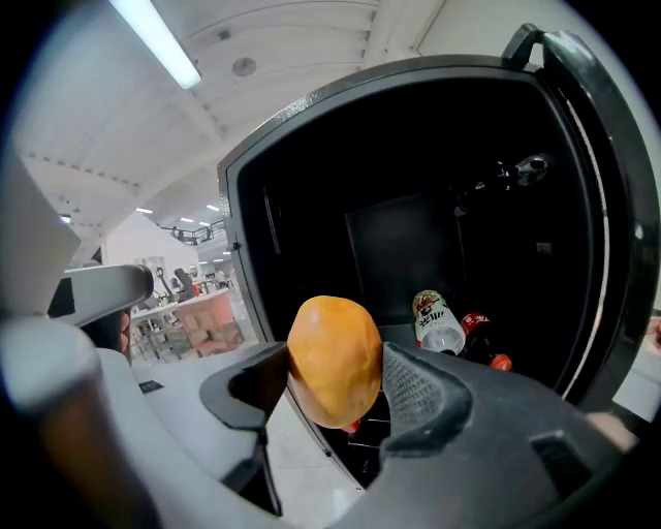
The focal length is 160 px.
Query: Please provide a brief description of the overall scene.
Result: A gripper holds a rounded orange-yellow object in front of an open compartment with a dark interior, inside which a few containers are visible. To the left, a bright indoor space with a white ceiling, strip lighting and furniture extends into the background.
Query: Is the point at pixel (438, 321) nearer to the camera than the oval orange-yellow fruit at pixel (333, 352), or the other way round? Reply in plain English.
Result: The oval orange-yellow fruit is closer to the camera.
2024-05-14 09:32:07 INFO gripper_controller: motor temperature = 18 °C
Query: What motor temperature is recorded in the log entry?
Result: The recorded motor temperature is 18 °C.
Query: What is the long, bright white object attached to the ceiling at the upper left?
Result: It is a ceiling light.
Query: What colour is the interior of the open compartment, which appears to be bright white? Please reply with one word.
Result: Black
